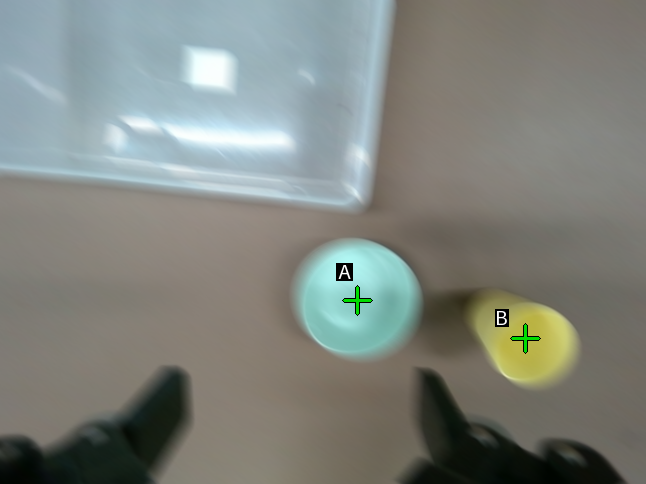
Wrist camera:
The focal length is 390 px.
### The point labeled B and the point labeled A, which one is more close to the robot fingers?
point labeled A

